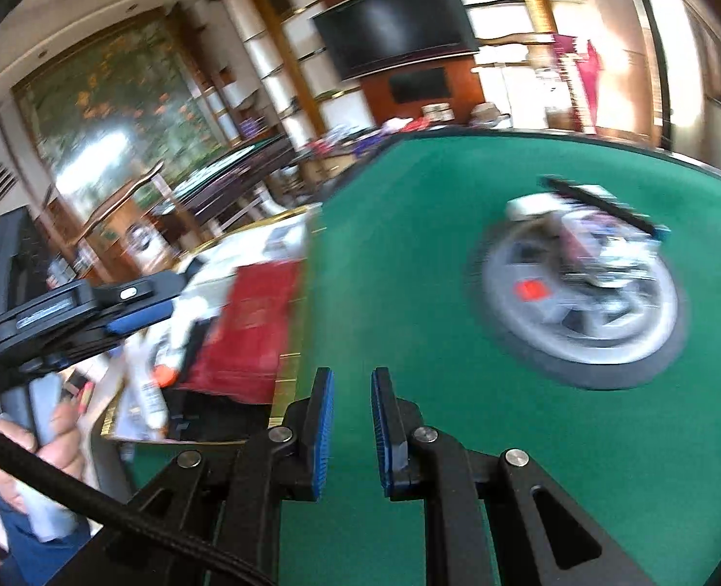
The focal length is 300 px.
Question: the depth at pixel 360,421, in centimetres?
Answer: Approximately 19.2 centimetres.

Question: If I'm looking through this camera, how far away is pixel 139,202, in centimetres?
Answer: Approximately 217.6 centimetres.

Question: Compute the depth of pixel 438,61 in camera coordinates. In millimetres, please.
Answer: Approximately 1614 millimetres.

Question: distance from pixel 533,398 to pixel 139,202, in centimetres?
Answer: Approximately 312.4 centimetres.

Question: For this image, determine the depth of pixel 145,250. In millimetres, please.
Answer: Approximately 811 millimetres.

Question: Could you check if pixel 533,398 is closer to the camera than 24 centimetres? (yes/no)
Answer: Yes.

